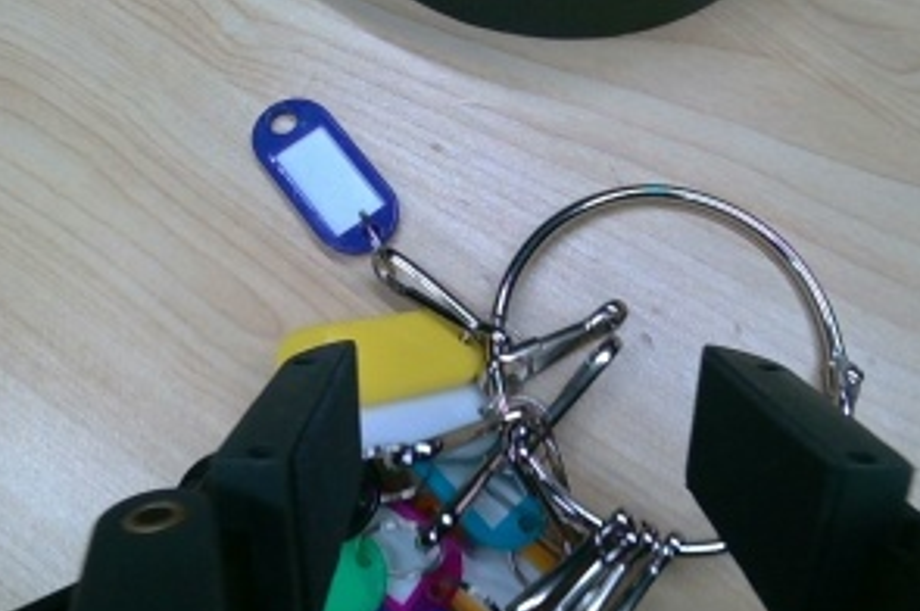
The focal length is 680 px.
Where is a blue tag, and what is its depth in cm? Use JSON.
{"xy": [335, 188], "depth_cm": 16.5}
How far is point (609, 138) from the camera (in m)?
0.173
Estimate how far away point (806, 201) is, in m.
0.171
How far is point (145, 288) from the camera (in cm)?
16.2
